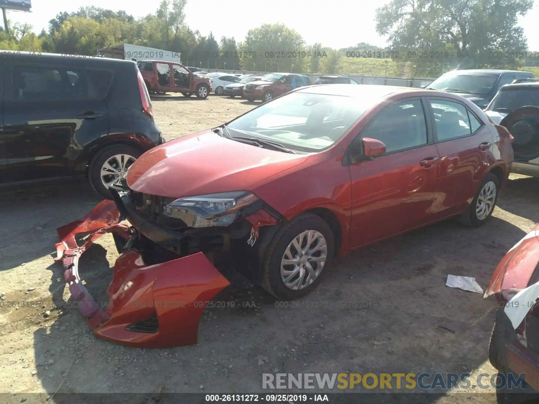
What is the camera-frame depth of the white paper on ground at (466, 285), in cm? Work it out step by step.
Edge pixels: (445, 282), (482, 289)
True span parallel to the image plane ≈ 35.3 cm
Span in pixels = √((482 - 445)² + (289 - 282)²) = 38 px
Focal length ≈ 420 px
Depth = focal length · true span / span in pixels = 420 · 35.3 / 38 = 390.2 cm
